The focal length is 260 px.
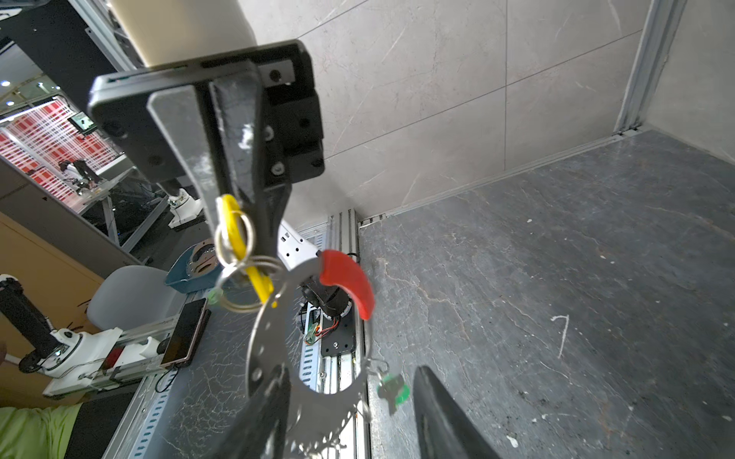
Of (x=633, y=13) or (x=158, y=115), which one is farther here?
(x=633, y=13)

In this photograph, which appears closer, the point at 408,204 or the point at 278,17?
the point at 278,17

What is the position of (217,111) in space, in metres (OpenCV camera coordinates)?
(-0.055, -0.046, 0.106)

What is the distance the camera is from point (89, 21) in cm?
48.6

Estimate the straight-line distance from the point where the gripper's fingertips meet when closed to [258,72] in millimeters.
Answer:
127

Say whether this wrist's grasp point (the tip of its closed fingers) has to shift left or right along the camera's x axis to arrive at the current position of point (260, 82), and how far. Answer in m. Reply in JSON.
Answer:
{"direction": "left", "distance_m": 0.039}

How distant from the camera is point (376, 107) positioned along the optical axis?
0.620 metres

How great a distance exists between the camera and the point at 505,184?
62.9cm

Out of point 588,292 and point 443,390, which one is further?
point 588,292

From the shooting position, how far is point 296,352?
0.530 meters

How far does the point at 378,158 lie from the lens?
699 mm

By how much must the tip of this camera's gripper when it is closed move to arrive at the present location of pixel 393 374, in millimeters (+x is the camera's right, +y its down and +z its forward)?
(72, 180, 342)

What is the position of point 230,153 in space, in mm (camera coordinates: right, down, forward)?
(-48, -29, 103)

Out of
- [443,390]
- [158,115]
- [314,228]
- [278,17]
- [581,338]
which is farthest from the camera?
[314,228]

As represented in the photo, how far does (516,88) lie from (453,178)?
9.36 inches

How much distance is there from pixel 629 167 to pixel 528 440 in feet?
1.807

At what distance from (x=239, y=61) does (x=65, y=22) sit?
0.822 m

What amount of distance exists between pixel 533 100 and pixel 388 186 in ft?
1.300

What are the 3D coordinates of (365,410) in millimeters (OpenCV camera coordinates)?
(23, 262, 399)

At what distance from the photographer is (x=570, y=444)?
30.9cm

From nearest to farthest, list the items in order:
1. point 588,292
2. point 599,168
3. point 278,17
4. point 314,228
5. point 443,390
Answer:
point 443,390 < point 588,292 < point 278,17 < point 599,168 < point 314,228

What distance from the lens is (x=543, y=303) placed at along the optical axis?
42.2cm

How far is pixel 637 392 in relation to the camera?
1.040 ft

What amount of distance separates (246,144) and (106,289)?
3.910ft

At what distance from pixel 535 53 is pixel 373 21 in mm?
358

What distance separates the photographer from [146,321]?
90.6 centimetres

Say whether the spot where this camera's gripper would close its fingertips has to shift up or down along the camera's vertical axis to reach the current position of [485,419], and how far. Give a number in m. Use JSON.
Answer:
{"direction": "down", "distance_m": 0.194}
